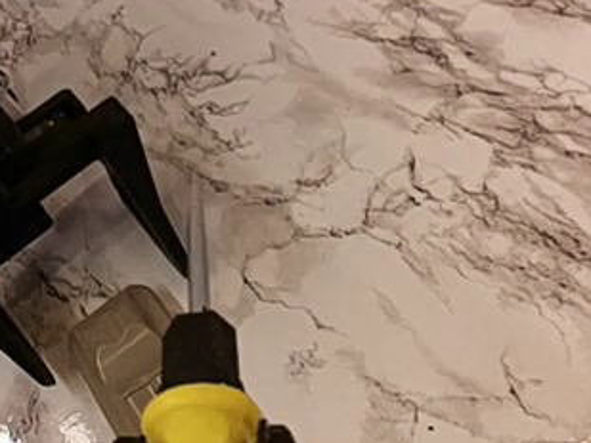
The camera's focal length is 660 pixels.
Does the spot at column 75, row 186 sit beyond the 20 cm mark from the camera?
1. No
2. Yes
2
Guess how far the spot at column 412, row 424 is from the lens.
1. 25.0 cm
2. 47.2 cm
1
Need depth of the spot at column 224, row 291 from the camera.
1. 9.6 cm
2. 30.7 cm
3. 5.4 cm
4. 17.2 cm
2
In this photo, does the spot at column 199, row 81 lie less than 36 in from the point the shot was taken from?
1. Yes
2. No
1
